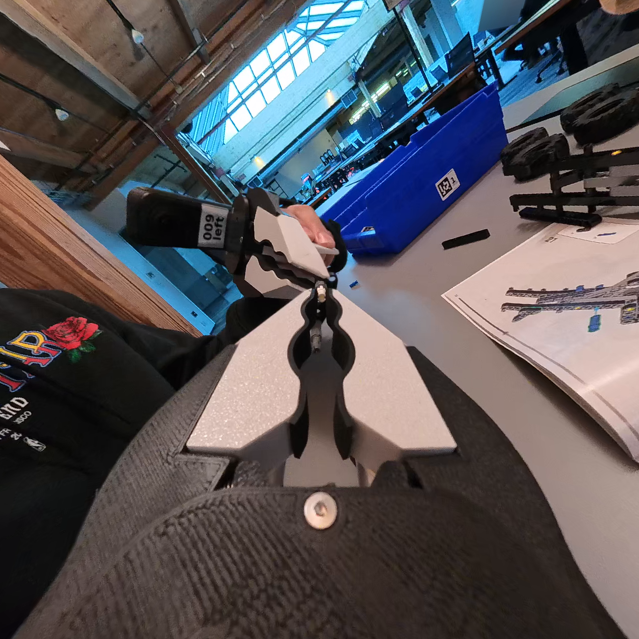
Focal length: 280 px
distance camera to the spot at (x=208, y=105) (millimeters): 4826
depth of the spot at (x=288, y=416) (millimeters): 71
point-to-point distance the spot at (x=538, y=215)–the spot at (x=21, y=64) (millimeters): 4475
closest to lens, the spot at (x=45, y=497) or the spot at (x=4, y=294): spot at (x=45, y=497)
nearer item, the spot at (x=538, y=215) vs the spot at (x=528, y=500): spot at (x=528, y=500)
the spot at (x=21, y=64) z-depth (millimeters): 2606
